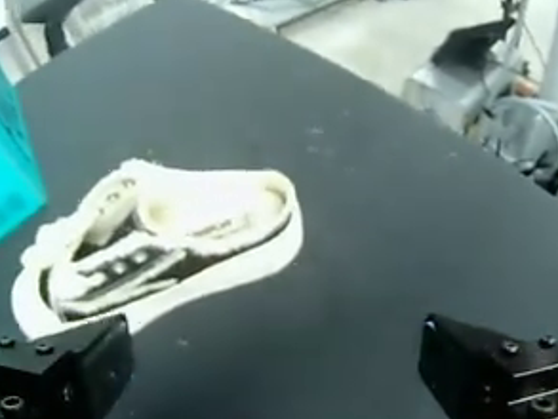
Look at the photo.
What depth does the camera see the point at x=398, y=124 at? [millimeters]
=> around 401 mm
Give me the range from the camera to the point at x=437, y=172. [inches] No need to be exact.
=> around 14 in
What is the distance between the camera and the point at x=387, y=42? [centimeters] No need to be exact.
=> around 177 cm
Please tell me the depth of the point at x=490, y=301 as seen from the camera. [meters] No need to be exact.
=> around 0.27 m
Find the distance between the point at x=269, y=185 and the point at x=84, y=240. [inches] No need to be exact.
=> around 6 in
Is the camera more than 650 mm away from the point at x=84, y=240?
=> no
